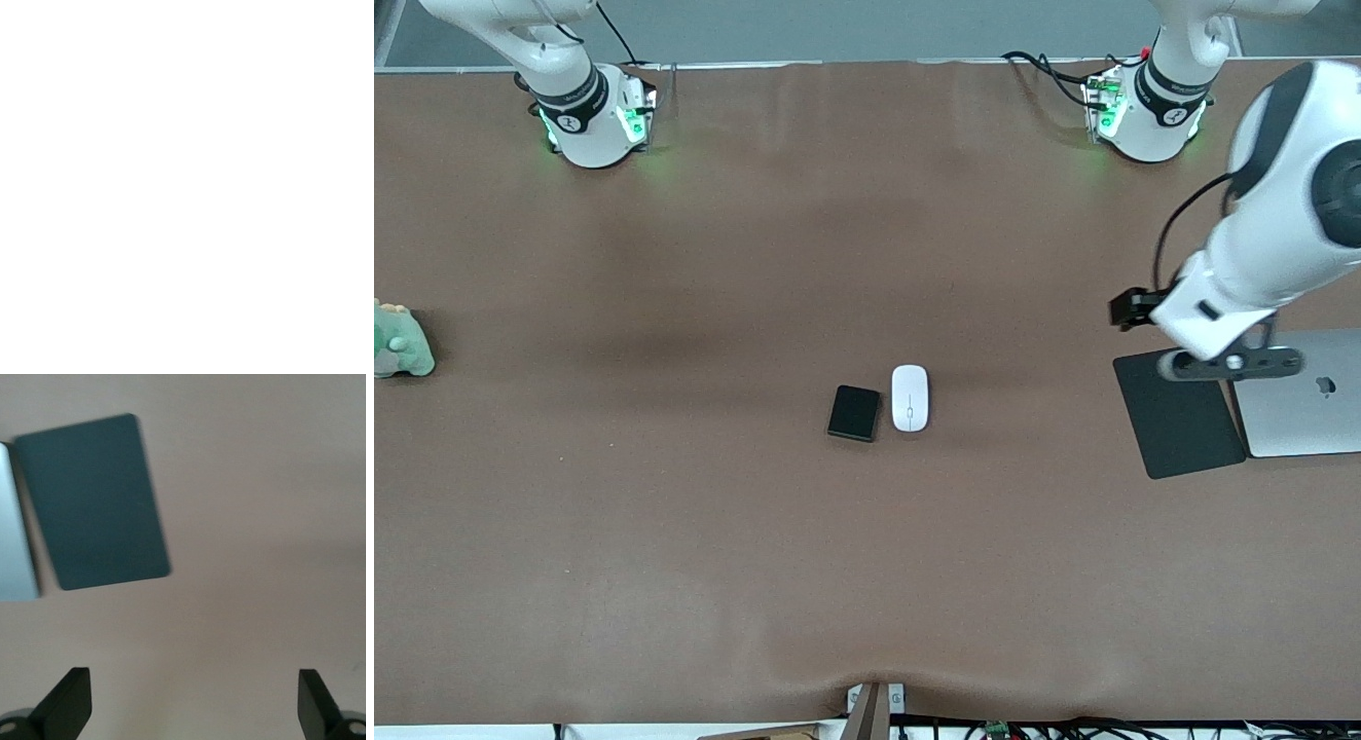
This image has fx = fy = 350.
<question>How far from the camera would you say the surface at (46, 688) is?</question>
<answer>566 millimetres.</answer>
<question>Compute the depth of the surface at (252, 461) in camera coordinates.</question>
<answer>418 millimetres.</answer>
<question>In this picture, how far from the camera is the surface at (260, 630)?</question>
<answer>488 millimetres.</answer>
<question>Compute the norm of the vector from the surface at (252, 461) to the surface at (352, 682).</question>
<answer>350 millimetres.</answer>
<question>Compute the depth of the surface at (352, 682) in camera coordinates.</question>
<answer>495 millimetres.</answer>
